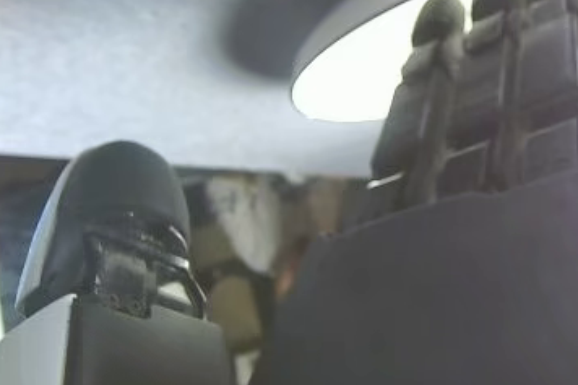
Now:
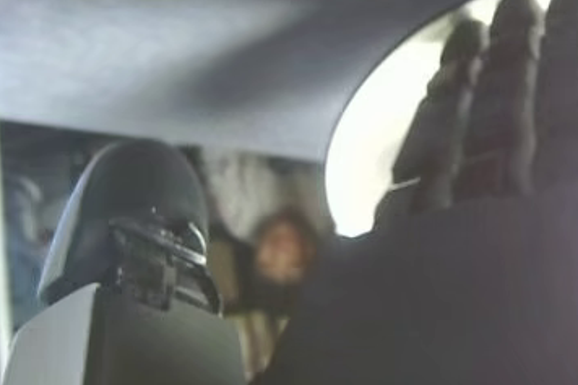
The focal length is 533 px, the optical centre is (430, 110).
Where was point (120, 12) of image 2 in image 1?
[11, 3]
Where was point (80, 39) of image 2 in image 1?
out of view
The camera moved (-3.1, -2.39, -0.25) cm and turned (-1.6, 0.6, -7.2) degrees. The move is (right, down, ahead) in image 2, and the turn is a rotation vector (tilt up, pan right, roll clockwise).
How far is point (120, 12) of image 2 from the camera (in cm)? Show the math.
Match in image 1: (11, 3)
Lens distortion: small
Without the rotation = (11, 3) rotated by (1.6, -0.6, 7.2) degrees = (17, -66)
Parallax in x = 17 - 120 = -103 px
Pixels from centre = 17 - 430 = -413 px
Depth = (focal length * move right - pixels from centre * move ahead) / parallax = (533 * (-3.1) - (-413) * (-0.25)) / (-103) = (-1652.3 - 103.25) / (-103) = -1755.55 / (-103) = 17.0 cm
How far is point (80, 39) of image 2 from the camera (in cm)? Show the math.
Match in image 1: out of view, so can't triangulate
Depth: about 18.1 cm
